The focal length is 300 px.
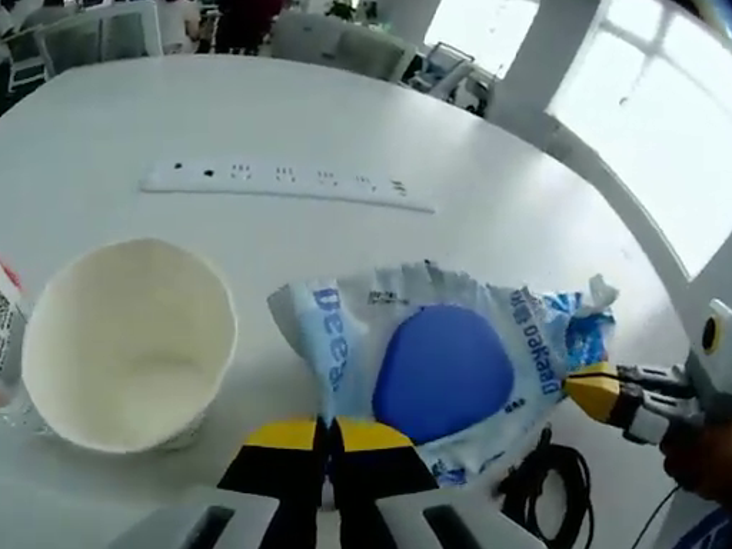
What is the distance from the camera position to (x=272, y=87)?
1.289 ft

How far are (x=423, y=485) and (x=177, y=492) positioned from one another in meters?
0.126

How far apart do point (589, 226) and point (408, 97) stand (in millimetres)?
423

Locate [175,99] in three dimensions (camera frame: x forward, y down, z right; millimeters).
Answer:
(313, -250, -265)

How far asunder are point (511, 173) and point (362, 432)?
1.538ft

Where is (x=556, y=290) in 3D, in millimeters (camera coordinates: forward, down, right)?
(282, 18, 208)

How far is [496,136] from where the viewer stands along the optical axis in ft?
1.776

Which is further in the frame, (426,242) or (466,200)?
(466,200)

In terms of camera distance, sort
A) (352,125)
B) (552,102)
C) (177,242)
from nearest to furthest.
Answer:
(177,242), (352,125), (552,102)

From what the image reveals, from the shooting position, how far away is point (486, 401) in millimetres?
159

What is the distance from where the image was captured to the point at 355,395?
0.400 ft

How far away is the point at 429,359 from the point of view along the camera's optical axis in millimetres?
149

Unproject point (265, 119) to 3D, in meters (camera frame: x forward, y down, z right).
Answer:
(0.321, -0.190, -0.120)

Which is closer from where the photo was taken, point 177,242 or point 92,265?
point 92,265

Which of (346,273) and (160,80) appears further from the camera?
(160,80)

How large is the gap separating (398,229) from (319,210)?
0.225 feet

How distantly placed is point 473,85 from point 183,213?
2054mm

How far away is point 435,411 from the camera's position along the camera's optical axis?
5.53 inches

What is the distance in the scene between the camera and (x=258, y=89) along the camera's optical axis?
0.379 metres

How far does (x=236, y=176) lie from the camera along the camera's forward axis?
244 millimetres

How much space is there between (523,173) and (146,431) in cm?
58.2

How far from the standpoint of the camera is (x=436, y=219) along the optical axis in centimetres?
28.5

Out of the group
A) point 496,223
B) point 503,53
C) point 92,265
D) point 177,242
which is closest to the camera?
point 92,265
